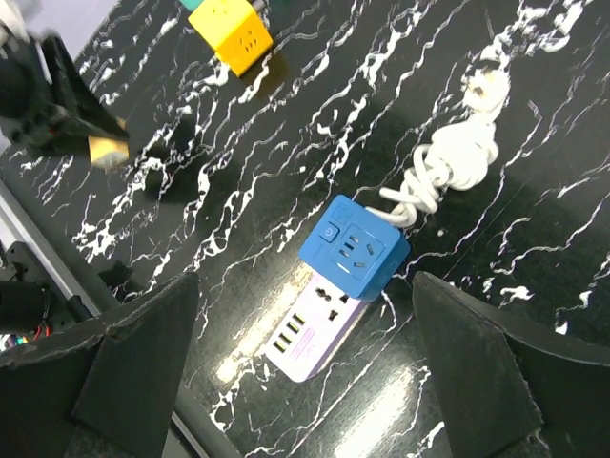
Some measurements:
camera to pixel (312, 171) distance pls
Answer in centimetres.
Its depth is about 39.6 cm.

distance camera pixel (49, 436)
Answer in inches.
It's 2.6 in away.

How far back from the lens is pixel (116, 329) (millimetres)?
I'd say 88 mm.

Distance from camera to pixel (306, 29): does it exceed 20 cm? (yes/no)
Yes

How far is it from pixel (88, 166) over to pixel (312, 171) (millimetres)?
Best guess: 319 mm.

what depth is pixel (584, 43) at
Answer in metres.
Pixel (584, 43) sits about 0.336 m away.

